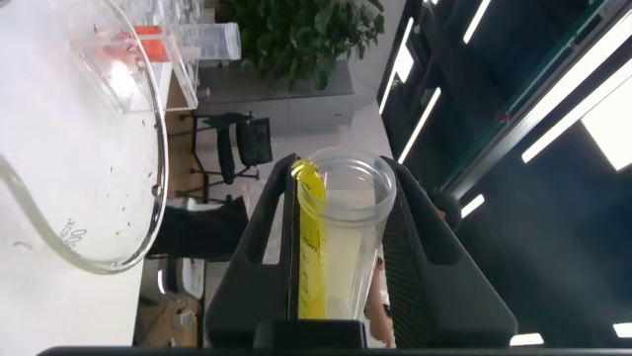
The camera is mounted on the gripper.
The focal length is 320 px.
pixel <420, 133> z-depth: 16.5 ft.
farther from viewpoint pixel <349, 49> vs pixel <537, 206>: Pixel <537, 206>.
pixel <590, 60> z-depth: 8.2 ft.
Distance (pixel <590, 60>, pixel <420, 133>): 8.4 ft.
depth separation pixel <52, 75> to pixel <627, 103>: 7.6 ft.
